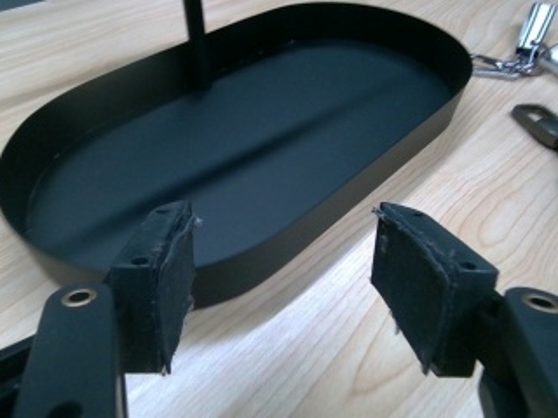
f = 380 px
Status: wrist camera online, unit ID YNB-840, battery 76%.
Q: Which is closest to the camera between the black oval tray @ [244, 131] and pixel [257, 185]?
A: pixel [257, 185]
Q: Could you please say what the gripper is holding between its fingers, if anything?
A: Nothing, it's empty
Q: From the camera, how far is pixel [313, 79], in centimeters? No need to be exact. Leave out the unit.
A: 28
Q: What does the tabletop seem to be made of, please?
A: The tabletop seems to be made of light-coloured wood or a wood-look laminate.
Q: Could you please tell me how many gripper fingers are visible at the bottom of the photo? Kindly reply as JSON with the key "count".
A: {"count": 2}
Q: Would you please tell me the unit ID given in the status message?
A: YNB-840
